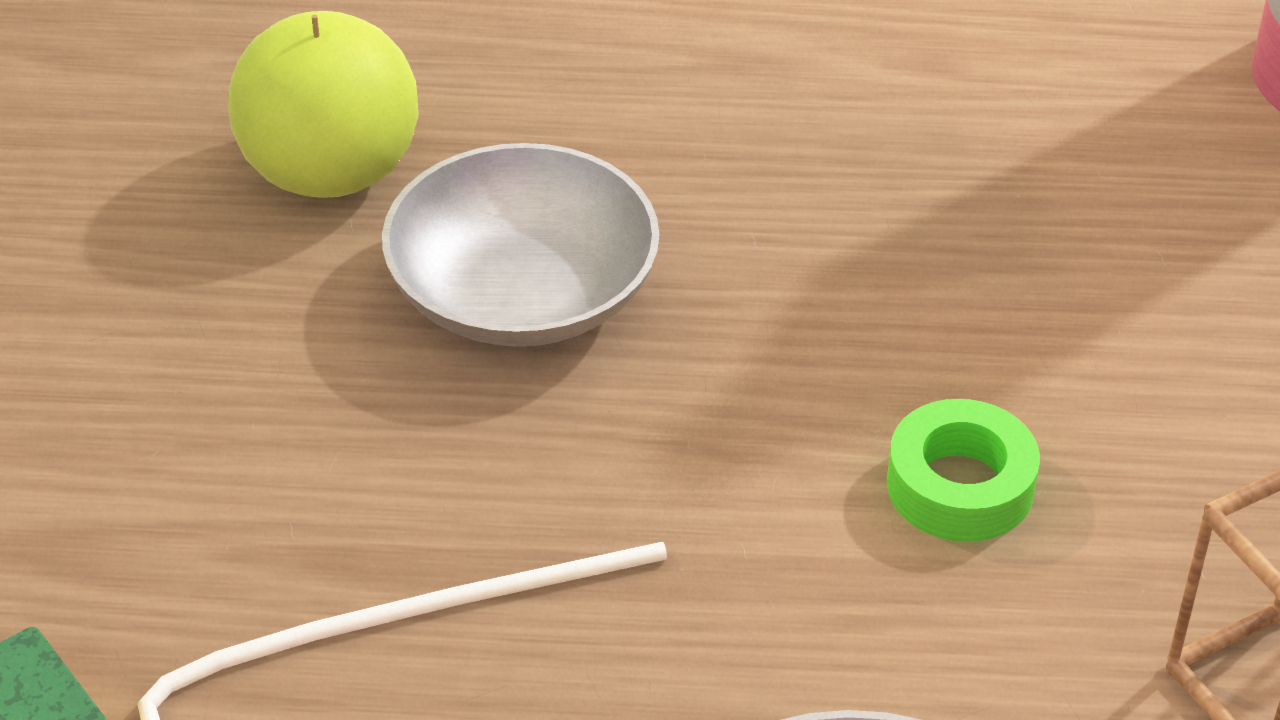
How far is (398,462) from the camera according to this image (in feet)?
3.29

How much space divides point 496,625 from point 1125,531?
240 millimetres

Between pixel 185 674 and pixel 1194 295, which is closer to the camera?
pixel 185 674

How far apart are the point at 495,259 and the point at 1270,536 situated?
0.33m

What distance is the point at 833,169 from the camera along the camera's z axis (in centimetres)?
112.4

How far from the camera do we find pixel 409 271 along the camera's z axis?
1.05 meters

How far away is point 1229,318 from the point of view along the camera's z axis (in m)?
1.06

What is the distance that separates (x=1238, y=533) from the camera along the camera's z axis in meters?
0.86

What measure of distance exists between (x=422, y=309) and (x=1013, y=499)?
243mm

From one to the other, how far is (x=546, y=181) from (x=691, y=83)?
108 millimetres

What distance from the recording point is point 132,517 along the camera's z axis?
98.2 cm

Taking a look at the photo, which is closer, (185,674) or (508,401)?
(185,674)

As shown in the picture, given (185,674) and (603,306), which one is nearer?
(185,674)

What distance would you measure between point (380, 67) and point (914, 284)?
0.24m

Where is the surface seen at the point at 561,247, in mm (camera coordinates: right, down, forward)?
(-33, -47, 1083)

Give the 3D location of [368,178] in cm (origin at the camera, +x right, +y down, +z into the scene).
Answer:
(-11.3, -7.6, 108.3)

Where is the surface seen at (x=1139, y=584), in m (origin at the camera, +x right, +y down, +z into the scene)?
(0.185, 0.083, 0.962)

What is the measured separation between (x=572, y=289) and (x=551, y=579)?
0.15 metres

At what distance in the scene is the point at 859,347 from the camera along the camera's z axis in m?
1.05

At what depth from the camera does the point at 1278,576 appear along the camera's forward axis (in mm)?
850

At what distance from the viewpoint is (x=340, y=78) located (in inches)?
41.70
